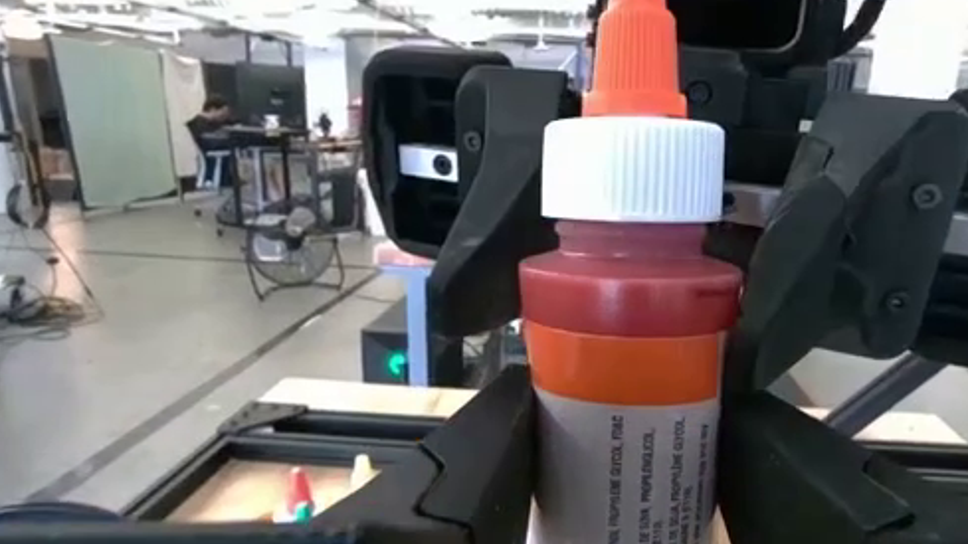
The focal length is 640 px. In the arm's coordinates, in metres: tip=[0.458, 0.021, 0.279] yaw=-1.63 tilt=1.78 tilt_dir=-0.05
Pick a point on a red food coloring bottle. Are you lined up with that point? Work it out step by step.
Red food coloring bottle: pixel (630, 327)
Where the gripper would land if it went straight down: (637, 403)
Error right in the picture ≈ -0.004 m
Error up in the picture ≈ -0.019 m (measured parallel to the ground, though from here the point appears above the landing spot)
Picture right, in the arm's axes = (cos(yaw), sin(yaw)) = (cos(-1.63), sin(-1.63)) = (-0.059, -0.998)
Picture up, in the arm's axes = (-sin(yaw), cos(yaw)) = (0.998, -0.059)
Move = error right × picture right + error up × picture up = -0.004 × (-0.059, -0.998) + (-0.019) × (0.998, -0.059) = (-0.019, 0.005) m
New position = tip + move = (0.458, 0.021) + (-0.019, 0.005) = (0.439, 0.026) m
Distance to move = √((-0.019)² + 0.005²) = 0.01965 m
Lined up (within 0.02 m)? 0.01965 < 0.02, so yes
